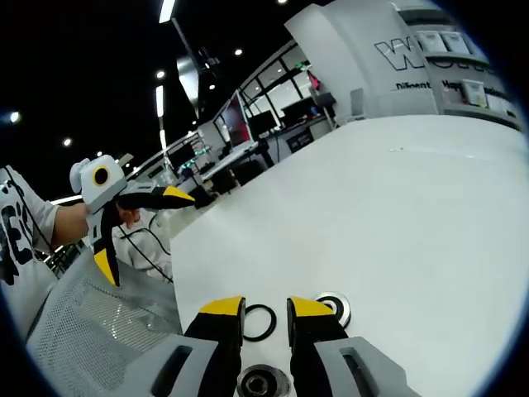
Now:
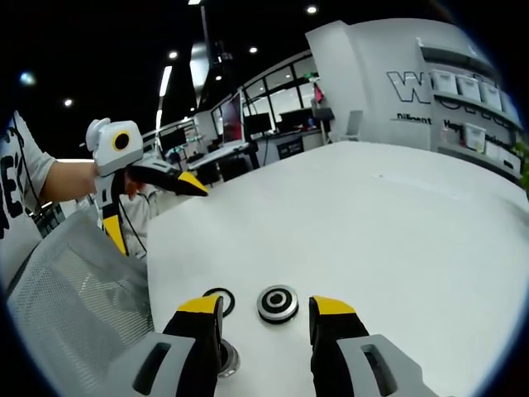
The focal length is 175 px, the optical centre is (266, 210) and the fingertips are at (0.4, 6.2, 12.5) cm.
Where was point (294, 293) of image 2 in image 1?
[345, 299]
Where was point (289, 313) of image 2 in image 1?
[342, 325]
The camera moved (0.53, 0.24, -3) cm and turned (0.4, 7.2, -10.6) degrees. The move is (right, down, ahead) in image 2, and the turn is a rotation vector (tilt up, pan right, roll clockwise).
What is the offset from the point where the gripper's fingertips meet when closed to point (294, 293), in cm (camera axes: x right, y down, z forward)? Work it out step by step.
Same point in image 1: (345, 299)
Lens distortion: too large to triangulate
Depth by eye ≈ 16.2 cm
Right of the camera ≈ 2.9 cm
Down from the camera ≈ 8.4 cm
Offset = (right, down, depth) − fingertips = (2.9, 8.4, 16.2) − (0.4, 6.2, 12.5) = (2.5, 2.2, 3.7) cm
Between the fingers? no
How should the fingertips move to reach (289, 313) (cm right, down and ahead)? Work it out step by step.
Same point in image 1: (342, 325)
Lens distortion: too large to triangulate
Depth by eye ≈ 14.3 cm
Right of the camera ≈ 2.2 cm
Down from the camera ≈ 9.7 cm
Offset = (right, down, depth) − fingertips = (2.2, 9.7, 14.3) − (0.4, 6.2, 12.5) = (1.8, 3.5, 1.8) cm
Between the fingers? no
